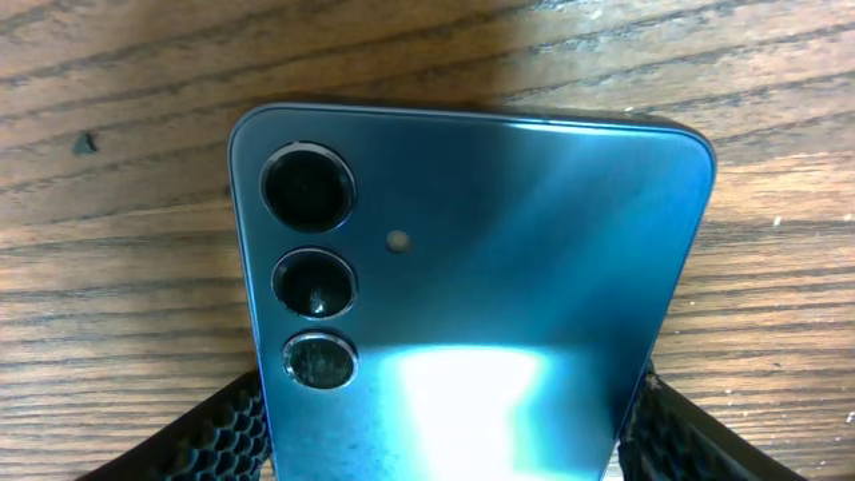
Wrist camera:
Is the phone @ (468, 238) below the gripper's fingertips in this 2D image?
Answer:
No.
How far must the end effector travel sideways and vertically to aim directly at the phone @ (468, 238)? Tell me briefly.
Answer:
Approximately 8 mm to the right and 41 mm up.
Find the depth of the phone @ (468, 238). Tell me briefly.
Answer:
Looks like 72 mm.
